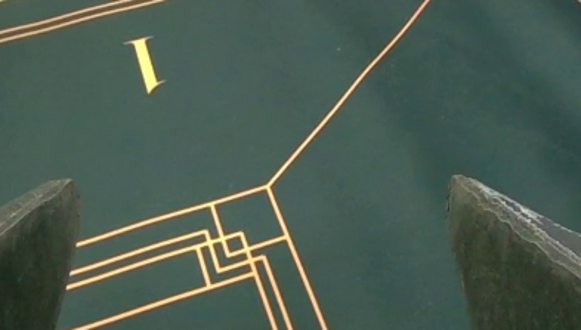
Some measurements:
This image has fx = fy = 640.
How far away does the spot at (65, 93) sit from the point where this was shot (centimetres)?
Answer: 33.7 cm
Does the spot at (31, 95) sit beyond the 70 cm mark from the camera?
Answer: No
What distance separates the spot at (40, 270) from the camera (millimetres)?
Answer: 125 mm
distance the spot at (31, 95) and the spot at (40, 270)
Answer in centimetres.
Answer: 23.7 cm
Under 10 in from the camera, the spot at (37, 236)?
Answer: Yes
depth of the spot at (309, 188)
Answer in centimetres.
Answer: 29.9 cm
